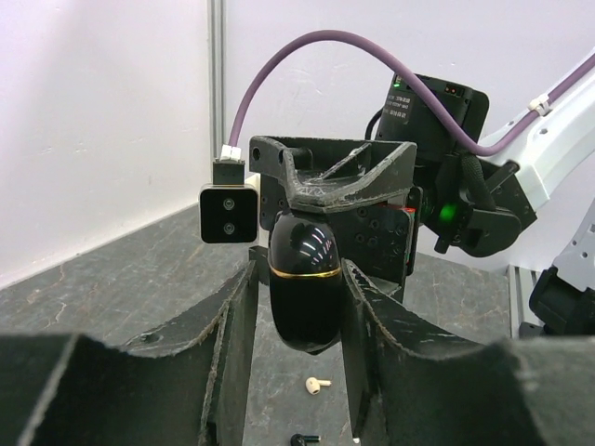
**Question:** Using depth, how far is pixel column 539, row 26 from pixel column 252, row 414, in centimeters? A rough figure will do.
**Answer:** 71

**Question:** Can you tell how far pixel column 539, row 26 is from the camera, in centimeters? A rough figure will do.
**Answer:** 58

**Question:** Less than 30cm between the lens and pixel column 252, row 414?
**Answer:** Nope

